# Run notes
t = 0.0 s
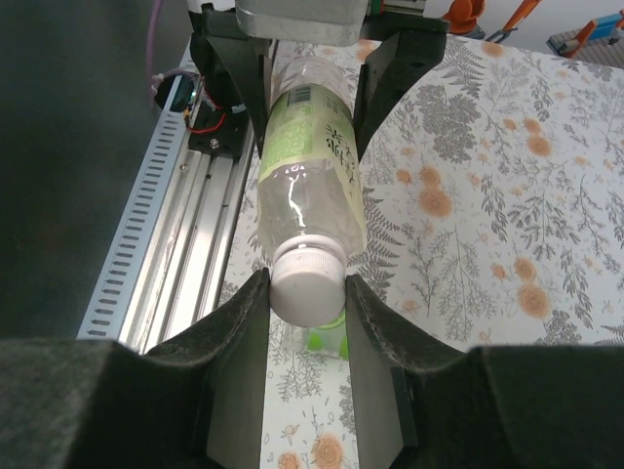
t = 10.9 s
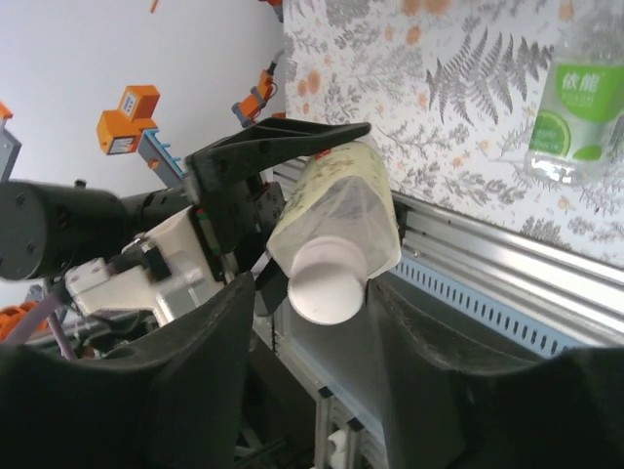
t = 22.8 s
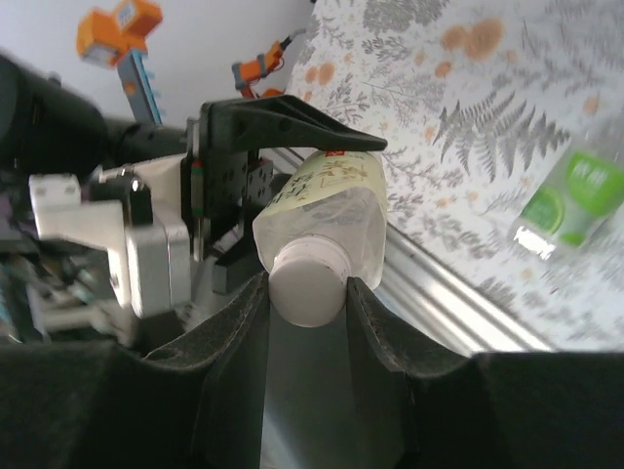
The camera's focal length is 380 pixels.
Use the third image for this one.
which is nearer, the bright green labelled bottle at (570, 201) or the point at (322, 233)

The point at (322, 233).

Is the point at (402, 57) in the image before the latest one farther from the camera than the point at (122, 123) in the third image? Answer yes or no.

Yes.

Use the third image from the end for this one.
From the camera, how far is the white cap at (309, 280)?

Around 138 mm.

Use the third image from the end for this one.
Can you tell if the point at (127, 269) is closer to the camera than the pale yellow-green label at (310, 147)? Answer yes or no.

No.

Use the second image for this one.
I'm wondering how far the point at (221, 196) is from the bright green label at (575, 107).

Around 291 mm.

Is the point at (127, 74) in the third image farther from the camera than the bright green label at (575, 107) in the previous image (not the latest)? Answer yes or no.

Yes.

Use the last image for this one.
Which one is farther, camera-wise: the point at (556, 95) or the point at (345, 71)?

The point at (345, 71).

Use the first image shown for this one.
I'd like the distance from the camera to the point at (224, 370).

Around 64 mm.

